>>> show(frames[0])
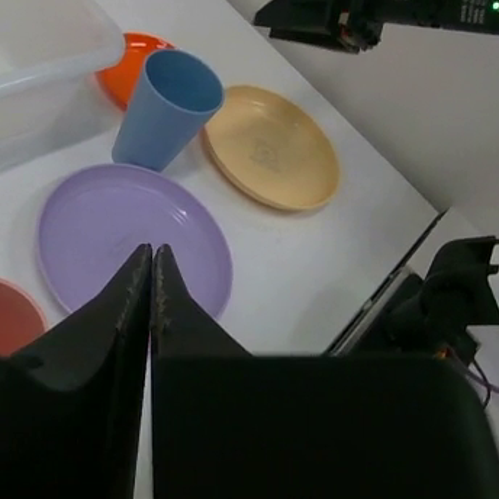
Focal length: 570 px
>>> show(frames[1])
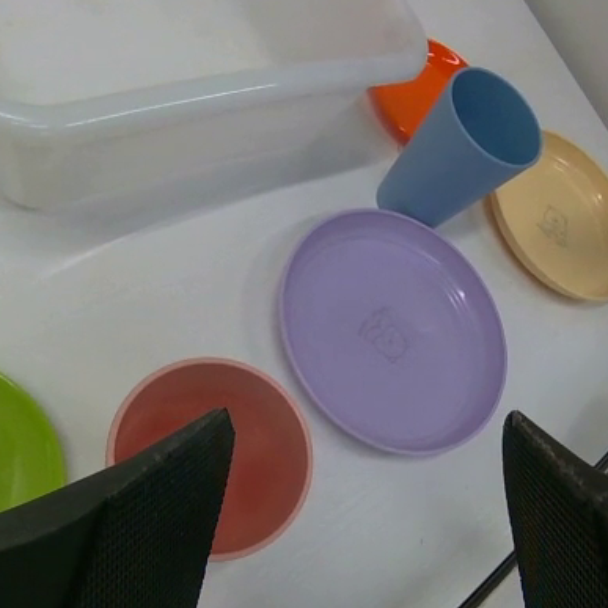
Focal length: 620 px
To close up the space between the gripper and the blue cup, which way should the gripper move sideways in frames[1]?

right

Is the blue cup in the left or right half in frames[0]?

left

